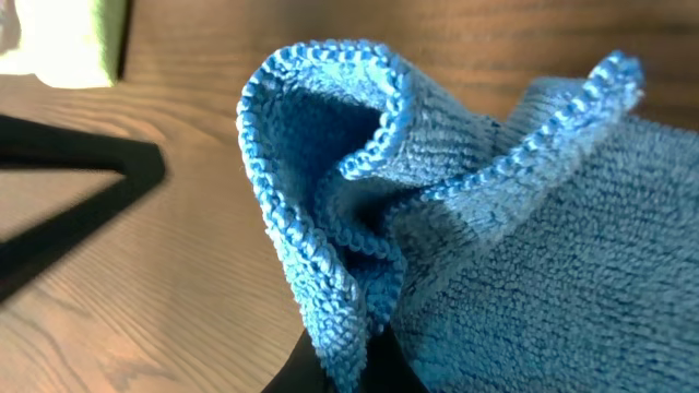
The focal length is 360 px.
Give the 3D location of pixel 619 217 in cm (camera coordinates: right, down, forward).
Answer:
(8.6, 0.7, 11.0)

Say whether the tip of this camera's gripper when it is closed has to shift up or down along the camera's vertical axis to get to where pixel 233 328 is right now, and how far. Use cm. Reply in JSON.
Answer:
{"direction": "down", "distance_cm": 5.6}

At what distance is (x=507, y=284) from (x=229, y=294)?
0.619 ft

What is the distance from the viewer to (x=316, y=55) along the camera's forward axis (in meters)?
0.065

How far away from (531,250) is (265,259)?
160 mm

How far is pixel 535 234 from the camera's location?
0.116 m

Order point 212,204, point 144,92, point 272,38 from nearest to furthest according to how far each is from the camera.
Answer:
1. point 272,38
2. point 212,204
3. point 144,92

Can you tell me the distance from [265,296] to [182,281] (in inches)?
3.48

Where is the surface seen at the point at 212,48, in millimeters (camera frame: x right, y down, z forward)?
(-104, -113, 273)

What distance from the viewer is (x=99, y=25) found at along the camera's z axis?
1.061 feet

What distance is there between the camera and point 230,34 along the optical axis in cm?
26.2

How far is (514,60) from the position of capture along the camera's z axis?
6.17 inches

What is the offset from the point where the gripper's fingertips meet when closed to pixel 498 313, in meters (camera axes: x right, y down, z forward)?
(0.051, 0.005, 0.023)

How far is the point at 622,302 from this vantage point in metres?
0.110

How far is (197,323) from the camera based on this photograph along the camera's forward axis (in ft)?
0.855

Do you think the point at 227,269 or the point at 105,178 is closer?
the point at 227,269

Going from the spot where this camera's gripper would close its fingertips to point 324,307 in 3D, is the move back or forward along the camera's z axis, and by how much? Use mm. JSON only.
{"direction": "back", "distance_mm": 32}

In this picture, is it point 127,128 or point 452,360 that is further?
point 127,128

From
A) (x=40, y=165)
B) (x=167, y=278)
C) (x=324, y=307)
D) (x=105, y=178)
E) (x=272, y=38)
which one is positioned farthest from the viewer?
(x=105, y=178)

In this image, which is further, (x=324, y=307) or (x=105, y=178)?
(x=105, y=178)

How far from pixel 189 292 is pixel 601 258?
0.260m

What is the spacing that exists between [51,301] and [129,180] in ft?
1.268

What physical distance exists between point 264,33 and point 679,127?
8.99 inches

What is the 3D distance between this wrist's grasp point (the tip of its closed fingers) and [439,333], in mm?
45

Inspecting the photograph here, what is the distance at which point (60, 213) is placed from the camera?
117 mm

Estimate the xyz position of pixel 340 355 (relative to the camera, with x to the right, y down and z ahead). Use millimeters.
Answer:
(-1, 28, 62)

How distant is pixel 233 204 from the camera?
248 millimetres
